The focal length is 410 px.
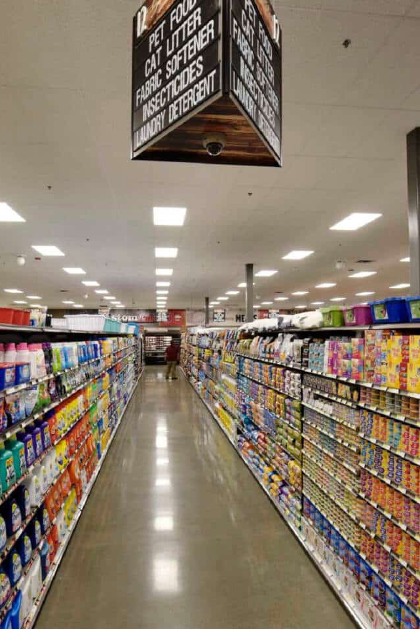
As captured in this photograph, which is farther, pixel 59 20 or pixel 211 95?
pixel 59 20

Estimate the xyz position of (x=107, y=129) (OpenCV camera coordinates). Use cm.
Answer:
(-100, -180, 402)

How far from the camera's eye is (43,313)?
150 inches

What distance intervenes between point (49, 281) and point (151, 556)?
39.5 ft

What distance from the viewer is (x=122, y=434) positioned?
8.30m

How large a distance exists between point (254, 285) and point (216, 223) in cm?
852

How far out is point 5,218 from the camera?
6.84 meters

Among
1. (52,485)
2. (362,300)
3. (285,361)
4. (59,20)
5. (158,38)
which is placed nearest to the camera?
(158,38)

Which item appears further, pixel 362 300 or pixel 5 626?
pixel 362 300

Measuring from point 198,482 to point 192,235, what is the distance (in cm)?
457

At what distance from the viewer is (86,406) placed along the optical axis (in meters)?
5.32

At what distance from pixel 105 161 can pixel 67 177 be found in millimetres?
739

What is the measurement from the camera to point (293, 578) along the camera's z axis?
10.9ft

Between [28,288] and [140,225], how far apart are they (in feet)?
32.8

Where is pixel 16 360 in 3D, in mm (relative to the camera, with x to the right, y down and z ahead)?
(-1381, 333, 2930)

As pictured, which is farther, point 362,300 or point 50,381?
point 362,300

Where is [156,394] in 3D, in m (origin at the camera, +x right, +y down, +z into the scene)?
(-1.81, 2.71, 13.79)

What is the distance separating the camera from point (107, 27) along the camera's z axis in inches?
106

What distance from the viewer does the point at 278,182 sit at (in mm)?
5281

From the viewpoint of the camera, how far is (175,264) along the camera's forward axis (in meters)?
11.2

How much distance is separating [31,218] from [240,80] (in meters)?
5.99

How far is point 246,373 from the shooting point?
22.0 feet

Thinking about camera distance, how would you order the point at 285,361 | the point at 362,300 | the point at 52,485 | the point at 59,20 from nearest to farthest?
1. the point at 59,20
2. the point at 52,485
3. the point at 285,361
4. the point at 362,300
